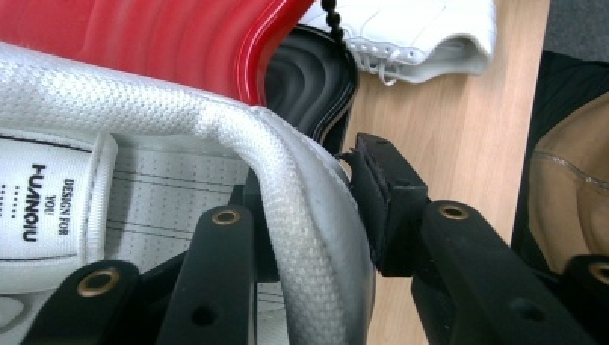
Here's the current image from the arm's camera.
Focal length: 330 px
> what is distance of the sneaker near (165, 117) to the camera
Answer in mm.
Looks like 88 mm.
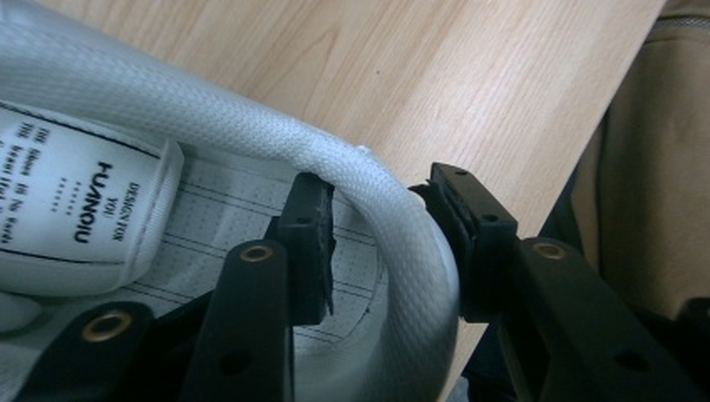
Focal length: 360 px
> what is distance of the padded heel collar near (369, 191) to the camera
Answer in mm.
Looks like 91 mm.
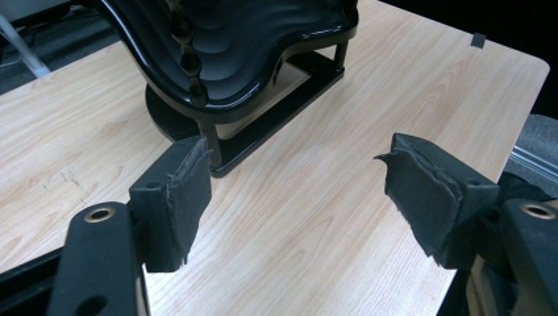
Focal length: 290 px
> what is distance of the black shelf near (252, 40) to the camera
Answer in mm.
Looks like 305 mm.
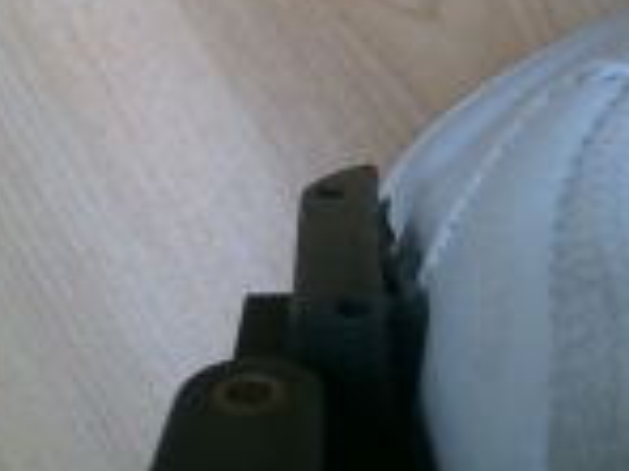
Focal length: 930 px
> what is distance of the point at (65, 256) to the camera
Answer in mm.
Looks like 167 mm.
